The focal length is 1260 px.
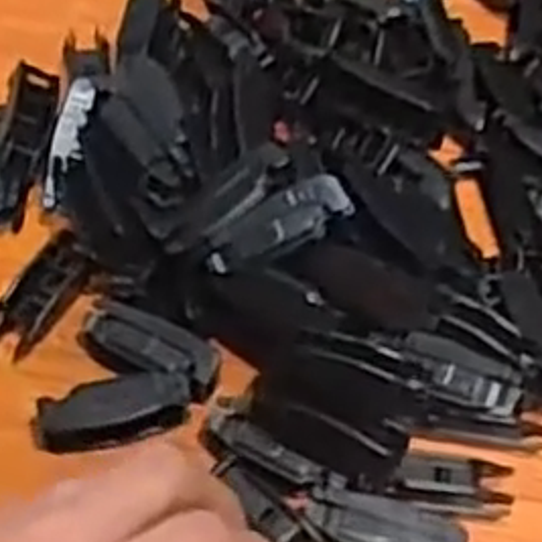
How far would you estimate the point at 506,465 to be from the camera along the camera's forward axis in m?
0.401

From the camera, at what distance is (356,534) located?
0.381 meters

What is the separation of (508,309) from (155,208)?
0.405ft

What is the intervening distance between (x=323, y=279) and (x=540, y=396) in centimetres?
8.1

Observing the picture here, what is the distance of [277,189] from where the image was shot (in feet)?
1.344

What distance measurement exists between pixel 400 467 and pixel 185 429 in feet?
0.234

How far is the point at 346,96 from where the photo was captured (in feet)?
1.540

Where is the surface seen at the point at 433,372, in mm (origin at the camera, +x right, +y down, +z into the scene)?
(50, 32, 395)

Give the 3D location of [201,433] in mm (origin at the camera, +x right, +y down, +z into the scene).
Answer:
(-23, 53, 408)

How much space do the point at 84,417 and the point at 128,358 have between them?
0.025m

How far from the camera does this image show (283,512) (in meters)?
0.383

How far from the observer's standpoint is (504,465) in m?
0.400

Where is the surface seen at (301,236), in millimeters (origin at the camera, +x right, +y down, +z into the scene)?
(10, -11, 408)

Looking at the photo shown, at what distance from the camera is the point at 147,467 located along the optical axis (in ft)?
1.075

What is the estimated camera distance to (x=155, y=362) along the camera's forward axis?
40.9cm

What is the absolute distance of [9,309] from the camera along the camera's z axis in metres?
0.426
